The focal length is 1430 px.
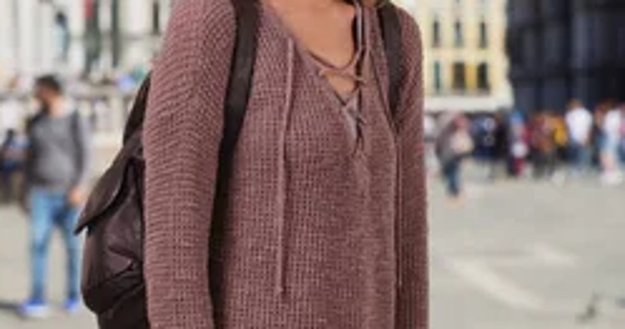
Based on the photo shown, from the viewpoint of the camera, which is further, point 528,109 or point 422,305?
point 528,109

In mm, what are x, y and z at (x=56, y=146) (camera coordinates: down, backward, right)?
(-140, -11342, -2030)

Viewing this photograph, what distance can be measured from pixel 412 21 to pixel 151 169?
0.58 metres

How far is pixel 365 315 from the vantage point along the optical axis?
2.19 meters

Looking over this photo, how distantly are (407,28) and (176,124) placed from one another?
0.51 m

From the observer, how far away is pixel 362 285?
2.18 metres

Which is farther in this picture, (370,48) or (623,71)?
(623,71)

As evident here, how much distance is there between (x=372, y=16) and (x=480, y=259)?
13487 millimetres

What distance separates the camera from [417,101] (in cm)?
240

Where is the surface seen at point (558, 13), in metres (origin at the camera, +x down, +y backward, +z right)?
(-6.96, -65.99, 11.36)

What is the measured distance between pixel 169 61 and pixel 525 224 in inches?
740

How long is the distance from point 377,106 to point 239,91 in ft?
0.84

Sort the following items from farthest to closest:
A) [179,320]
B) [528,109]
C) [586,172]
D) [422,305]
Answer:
1. [528,109]
2. [586,172]
3. [422,305]
4. [179,320]

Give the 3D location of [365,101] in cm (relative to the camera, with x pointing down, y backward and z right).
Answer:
(-10, -223, 8)

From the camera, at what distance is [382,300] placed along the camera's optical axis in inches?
89.1

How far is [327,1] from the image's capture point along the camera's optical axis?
7.57ft

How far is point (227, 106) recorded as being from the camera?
6.94 ft

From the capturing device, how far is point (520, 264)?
49.5 ft

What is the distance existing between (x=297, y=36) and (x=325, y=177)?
0.74 ft

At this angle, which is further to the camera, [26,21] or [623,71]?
[623,71]

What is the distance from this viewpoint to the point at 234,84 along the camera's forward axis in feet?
6.93

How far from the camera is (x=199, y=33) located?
6.88 feet

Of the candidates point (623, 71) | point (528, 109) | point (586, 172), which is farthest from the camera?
point (528, 109)
